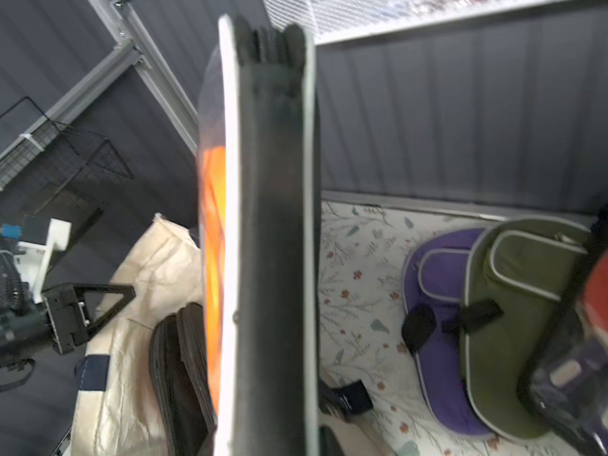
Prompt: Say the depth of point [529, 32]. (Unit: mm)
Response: Roughly 422mm from the viewpoint.

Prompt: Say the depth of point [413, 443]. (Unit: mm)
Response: Roughly 437mm from the viewpoint.

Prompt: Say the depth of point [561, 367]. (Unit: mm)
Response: Roughly 390mm from the viewpoint.

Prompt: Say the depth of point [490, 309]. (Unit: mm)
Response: Roughly 458mm from the viewpoint.

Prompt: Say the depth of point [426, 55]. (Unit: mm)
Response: Roughly 493mm from the viewpoint.

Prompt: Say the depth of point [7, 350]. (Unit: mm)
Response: Roughly 322mm from the viewpoint.

